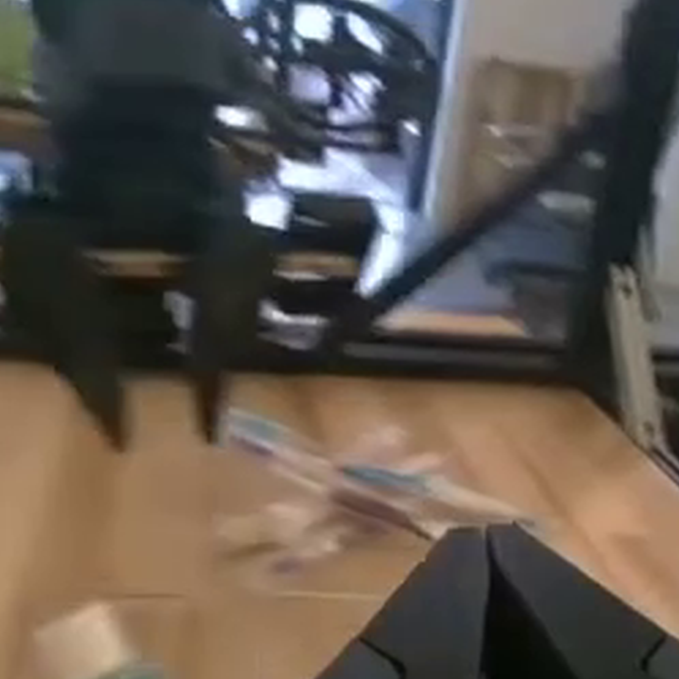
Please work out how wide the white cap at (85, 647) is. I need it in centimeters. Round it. 3 cm
